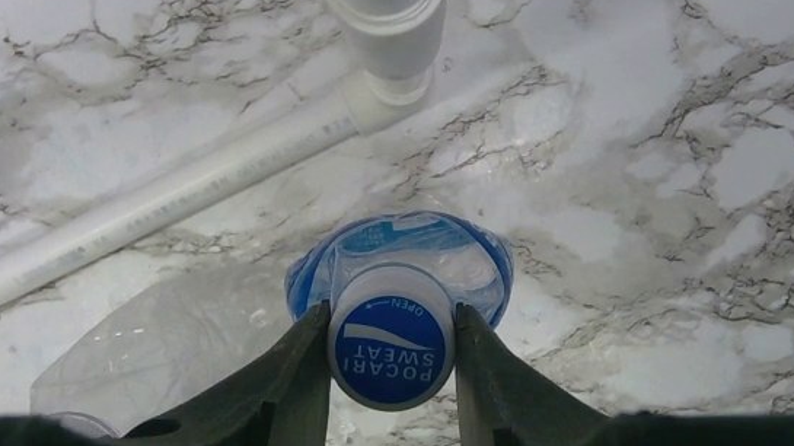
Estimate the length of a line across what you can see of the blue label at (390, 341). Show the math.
Physical span ≈ 2.5 cm
Edges: (390, 296), (390, 404)
Span in the image = 404 − 296 = 108 px
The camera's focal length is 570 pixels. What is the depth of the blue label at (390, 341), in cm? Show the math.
Distance = focal length × physical span / span in the image = 570 × 2.5 / 108 = 13.2 cm
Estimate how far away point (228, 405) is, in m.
0.084
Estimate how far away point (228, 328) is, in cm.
33.9
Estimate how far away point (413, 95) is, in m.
0.273
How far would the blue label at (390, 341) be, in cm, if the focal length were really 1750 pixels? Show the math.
Distance = focal length × physical span / span in the image = 1750 × 2.5 / 108 = 40.5 cm
